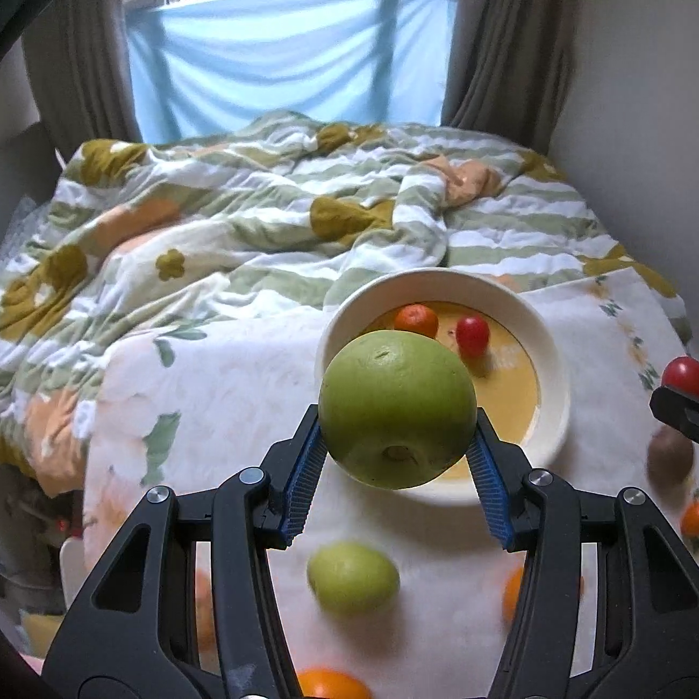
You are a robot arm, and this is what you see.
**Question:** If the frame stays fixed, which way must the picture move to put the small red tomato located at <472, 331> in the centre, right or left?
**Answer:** left

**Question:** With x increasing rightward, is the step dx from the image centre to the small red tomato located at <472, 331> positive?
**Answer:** yes

